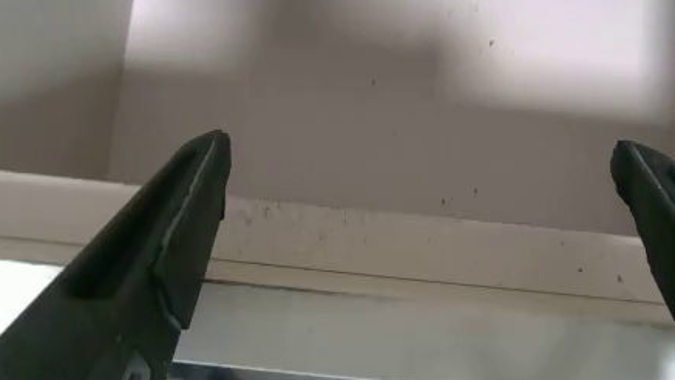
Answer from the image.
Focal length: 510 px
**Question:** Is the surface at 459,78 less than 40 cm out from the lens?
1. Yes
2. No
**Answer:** 1

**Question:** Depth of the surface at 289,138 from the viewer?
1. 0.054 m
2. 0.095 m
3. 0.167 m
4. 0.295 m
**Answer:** 4

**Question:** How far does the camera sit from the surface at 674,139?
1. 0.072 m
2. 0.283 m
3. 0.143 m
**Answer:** 2

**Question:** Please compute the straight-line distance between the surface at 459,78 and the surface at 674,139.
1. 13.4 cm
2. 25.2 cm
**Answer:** 1

